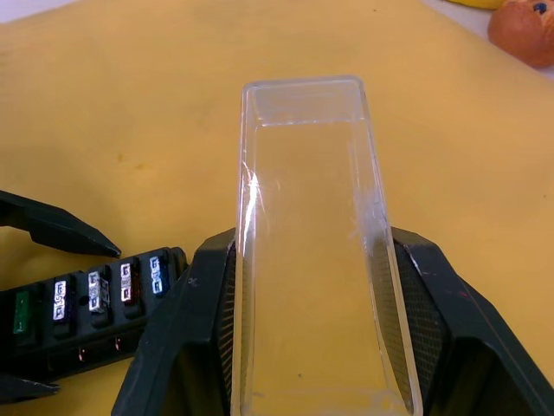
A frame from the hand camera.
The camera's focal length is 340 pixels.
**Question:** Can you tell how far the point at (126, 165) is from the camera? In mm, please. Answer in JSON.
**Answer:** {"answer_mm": 234}

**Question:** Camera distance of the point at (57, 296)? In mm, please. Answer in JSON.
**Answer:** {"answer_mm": 153}

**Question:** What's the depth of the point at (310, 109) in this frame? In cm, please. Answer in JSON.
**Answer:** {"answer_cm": 11}

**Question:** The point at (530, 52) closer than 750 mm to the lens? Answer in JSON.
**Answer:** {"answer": true}

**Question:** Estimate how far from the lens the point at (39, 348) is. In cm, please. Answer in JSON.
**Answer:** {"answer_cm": 14}

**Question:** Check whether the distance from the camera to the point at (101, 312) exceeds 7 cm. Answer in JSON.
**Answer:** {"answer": true}

